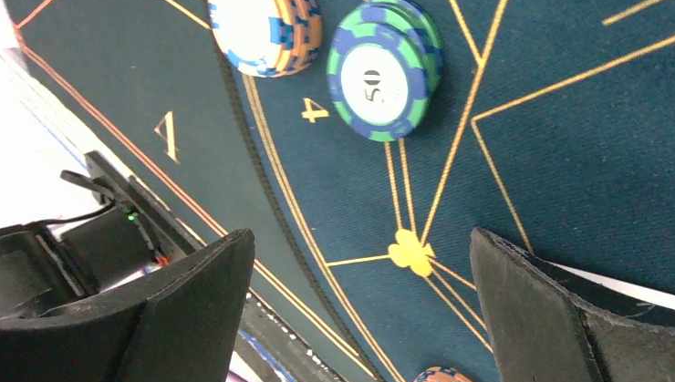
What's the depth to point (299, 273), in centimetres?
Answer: 25.5 centimetres.
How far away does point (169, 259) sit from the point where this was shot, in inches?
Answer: 15.1 inches.
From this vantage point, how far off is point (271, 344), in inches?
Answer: 13.5 inches.
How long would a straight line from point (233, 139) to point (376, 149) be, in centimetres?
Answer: 10.7 centimetres.
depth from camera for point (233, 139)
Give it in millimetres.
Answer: 236 millimetres.
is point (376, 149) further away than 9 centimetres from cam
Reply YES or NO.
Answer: YES.
